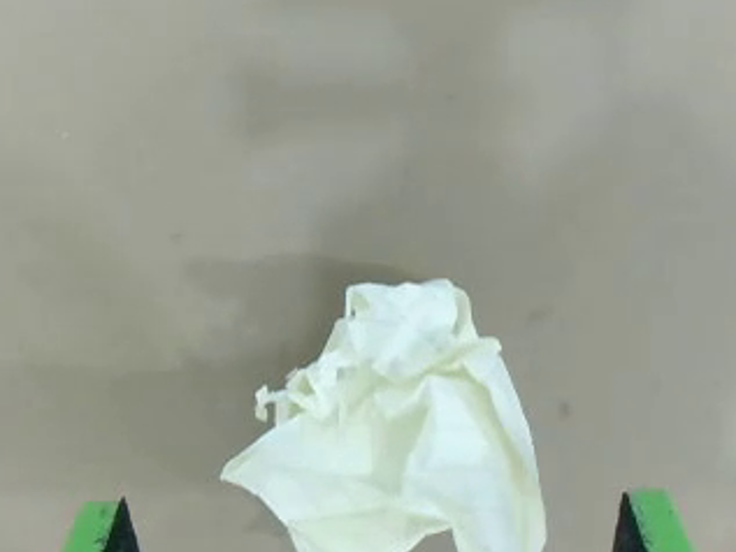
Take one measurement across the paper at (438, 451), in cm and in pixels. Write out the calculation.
Real size ~ 6.0 cm
Endpoints: (258, 392), (538, 485)
Size in the image = sqrt((538 - 258)**2 + (485 - 392)**2) = 295 px
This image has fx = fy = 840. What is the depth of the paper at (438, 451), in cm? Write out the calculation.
Distance = focal length * real size / size in the image = 840 * 6.0 / 295 = 17.1 cm
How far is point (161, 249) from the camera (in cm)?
18.8
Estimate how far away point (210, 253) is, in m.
0.19
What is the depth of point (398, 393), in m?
0.16
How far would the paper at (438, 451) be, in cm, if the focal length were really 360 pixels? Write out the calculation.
Distance = focal length * real size / size in the image = 360 * 6.0 / 295 = 7.3 cm
